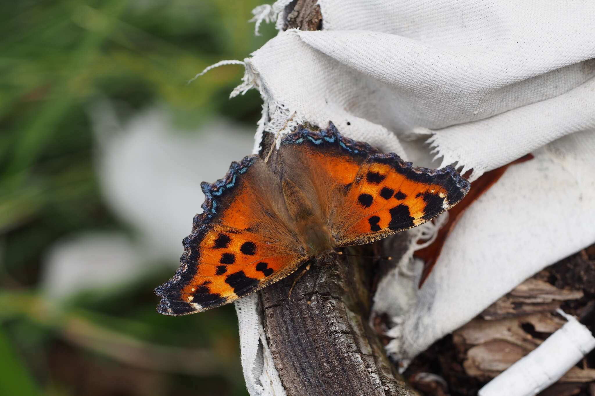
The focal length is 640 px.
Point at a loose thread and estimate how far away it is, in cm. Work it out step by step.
Pixel: (215, 66)
Edge pixels: (186, 82), (244, 61)
Apparent size = √((244 - 186)² + (82 - 61)²) = 62 px
Real size ≈ 1.1 cm
Depth = focal length · real size / apparent size = 640 · 1.1 / 62 = 11.4 cm
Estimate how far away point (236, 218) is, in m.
0.12
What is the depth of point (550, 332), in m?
0.12
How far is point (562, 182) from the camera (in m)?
0.12
